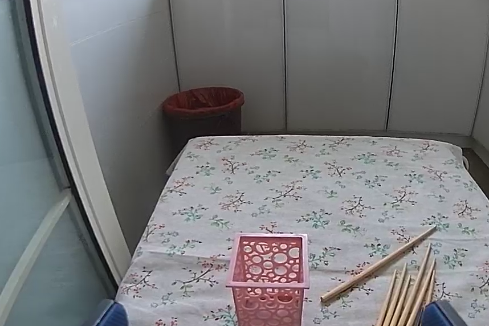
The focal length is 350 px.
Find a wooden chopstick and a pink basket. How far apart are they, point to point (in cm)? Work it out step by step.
Wooden chopstick: at (372, 269), depth ≈ 44.9 cm
Pink basket: at (277, 305), depth ≈ 33.0 cm
Offset in the image plane ≈ 12.9 cm
Depth offset = 44.9 − 33.0 = 11.9 cm
Distance = √(offset in the image plane² + depth offset²) = √(12.9² + 11.9²) = 17.6 cm
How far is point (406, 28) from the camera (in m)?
1.073
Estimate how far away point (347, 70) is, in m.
1.180
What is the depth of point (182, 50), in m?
1.139
